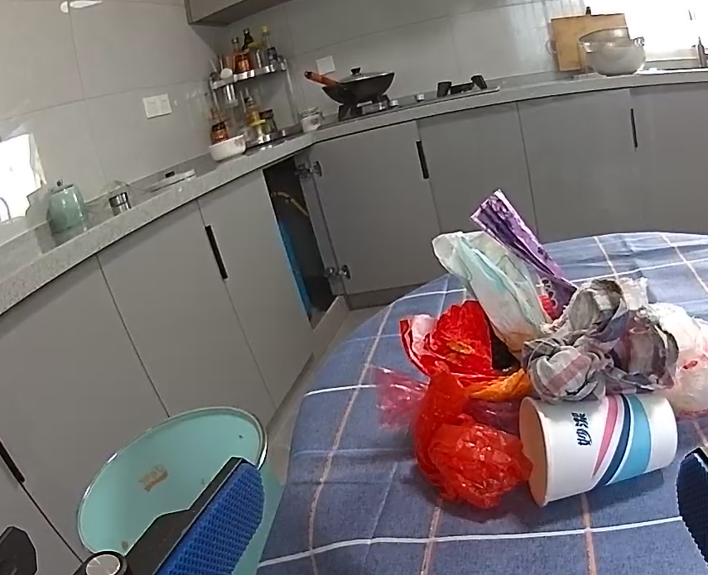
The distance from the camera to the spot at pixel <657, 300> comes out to 45 cm.
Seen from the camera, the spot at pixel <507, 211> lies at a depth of 34 cm.
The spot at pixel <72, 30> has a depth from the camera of 144 cm.
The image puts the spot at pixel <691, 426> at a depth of 28 cm.
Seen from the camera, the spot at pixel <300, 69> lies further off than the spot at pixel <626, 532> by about 216 cm.
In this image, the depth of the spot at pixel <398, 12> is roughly 217 cm.
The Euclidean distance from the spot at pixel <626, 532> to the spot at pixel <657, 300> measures 31 cm.
